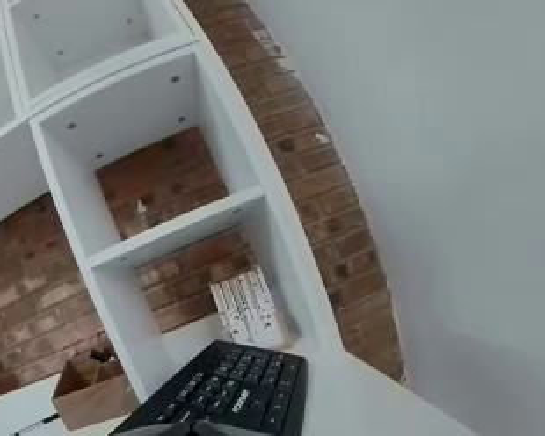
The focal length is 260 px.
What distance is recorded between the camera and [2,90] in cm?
46.8

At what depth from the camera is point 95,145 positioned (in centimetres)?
45.1

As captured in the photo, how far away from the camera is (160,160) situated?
64.9 cm

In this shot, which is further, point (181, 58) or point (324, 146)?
point (324, 146)

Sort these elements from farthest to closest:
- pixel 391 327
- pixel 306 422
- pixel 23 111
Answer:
pixel 391 327, pixel 23 111, pixel 306 422

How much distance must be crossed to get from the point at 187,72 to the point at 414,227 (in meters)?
0.549

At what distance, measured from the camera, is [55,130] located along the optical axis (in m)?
0.348

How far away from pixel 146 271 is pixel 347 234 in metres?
0.534

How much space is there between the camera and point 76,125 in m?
0.372

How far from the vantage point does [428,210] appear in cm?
56.1

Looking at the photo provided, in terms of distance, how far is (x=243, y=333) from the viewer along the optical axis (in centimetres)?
40.8

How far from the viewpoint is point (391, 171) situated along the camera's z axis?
62.8 cm

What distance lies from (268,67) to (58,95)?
1.971 feet

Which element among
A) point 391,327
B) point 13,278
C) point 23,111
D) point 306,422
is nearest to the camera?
point 306,422

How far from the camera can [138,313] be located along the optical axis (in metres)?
0.409

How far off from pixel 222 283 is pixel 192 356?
17.3cm

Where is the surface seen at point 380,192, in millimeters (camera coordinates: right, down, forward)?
(265, -68, 684)

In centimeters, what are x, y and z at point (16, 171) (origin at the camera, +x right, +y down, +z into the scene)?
(-47.4, -12.6, 37.4)

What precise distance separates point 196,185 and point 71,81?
373 mm

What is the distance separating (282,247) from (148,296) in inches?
15.69

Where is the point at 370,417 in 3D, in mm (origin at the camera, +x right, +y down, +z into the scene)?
(104, 176, 208)

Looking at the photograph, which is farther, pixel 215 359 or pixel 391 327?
pixel 391 327

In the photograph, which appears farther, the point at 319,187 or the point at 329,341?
the point at 319,187
